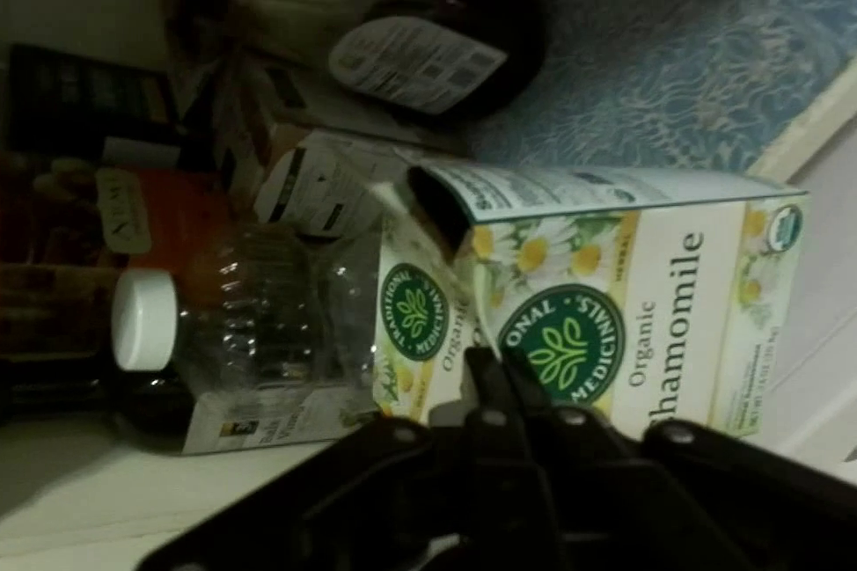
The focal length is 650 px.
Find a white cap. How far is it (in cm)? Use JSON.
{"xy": [145, 320], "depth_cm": 24.1}
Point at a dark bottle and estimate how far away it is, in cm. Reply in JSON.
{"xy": [43, 390], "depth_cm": 28.9}
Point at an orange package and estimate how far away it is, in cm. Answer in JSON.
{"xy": [87, 245], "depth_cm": 31.5}
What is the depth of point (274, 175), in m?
0.337
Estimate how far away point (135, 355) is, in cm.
24.4
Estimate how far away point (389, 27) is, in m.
0.303
